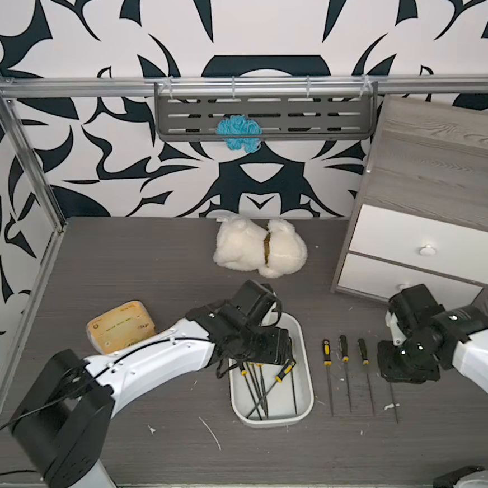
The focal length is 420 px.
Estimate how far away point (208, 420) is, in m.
0.868
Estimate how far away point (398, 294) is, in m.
0.689
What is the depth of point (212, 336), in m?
0.600
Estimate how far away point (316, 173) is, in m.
1.146
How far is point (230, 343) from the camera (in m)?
0.615
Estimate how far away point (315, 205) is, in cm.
124.2
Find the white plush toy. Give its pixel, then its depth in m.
(276, 250), 1.050 m
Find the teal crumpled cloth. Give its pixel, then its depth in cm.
(238, 131), 92.5 cm
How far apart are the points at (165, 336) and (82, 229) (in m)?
0.772
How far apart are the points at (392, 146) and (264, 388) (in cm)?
59.9
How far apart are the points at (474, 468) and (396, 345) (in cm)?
22.0
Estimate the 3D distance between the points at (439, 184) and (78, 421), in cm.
77.3
